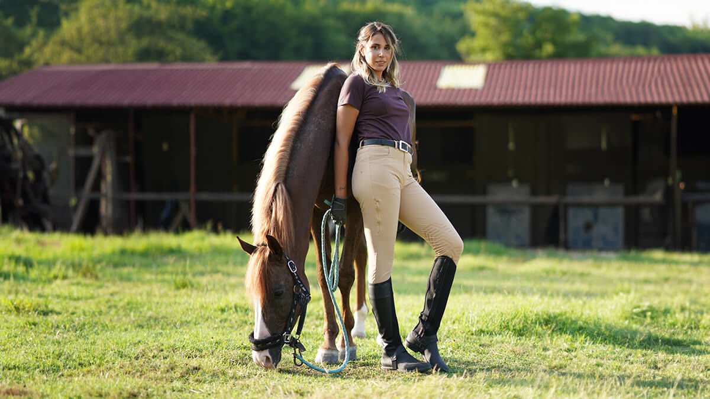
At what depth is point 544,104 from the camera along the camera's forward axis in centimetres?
1544

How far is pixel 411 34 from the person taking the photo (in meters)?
56.4

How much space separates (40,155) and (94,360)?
14985 mm

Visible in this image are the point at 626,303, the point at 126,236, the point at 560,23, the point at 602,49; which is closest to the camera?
the point at 626,303

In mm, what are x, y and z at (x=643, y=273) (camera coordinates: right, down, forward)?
(4211, 1080, 10906)

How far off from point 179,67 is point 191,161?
14.0 feet

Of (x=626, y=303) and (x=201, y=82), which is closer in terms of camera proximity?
(x=626, y=303)

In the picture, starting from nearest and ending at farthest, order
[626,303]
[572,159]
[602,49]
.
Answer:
[626,303] < [572,159] < [602,49]

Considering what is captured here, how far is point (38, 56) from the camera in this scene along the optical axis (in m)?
33.2

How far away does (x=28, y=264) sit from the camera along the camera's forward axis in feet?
29.5

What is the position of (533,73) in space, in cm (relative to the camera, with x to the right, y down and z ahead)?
(426, -300, 1777)

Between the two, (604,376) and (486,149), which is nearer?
(604,376)

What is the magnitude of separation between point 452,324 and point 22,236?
961 cm

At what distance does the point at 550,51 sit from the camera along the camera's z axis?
4212 centimetres

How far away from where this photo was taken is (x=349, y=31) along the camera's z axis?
58.0 meters

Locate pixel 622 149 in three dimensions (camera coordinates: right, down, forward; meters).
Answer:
(6.17, -1.16, 17.20)

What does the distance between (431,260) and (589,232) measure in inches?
280

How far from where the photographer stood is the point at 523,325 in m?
5.39

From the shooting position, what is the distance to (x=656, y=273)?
10773 millimetres

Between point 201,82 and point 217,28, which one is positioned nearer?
point 201,82

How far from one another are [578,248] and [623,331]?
12.2 meters

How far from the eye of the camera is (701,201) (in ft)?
51.7

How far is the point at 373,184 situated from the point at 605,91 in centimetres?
1333
